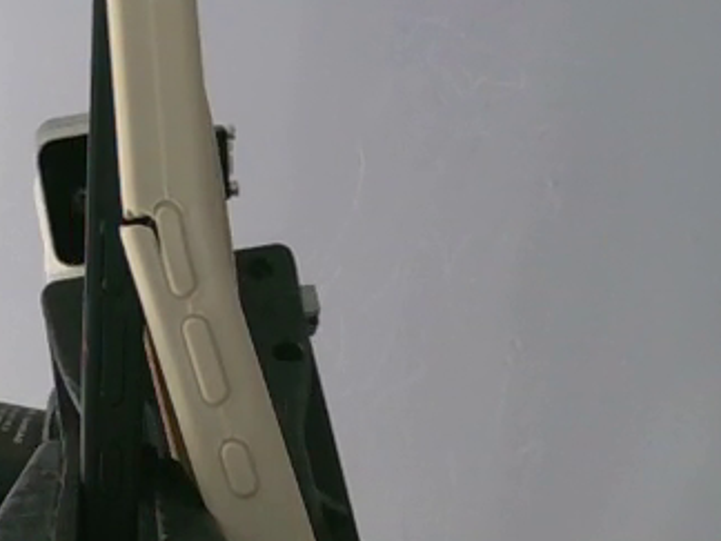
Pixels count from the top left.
The z-distance from the camera to pixel (185, 346) is 119 millimetres.
Pixel (147, 426) lies at a distance from pixel (343, 384) of about 618 millimetres.
The depth of pixel (430, 163) is 740 millimetres.
The 3D distance between pixel (679, 148) and pixel (183, 181) comes to 680 millimetres.
From the viewpoint of this photo, pixel (679, 148) is 755 millimetres away.
From the viewpoint of this photo, pixel (147, 426) is 128 millimetres away.
The distance from the camera to pixel (343, 384) is 742 millimetres.
The camera's distance to pixel (143, 10) comes out to 124 millimetres.
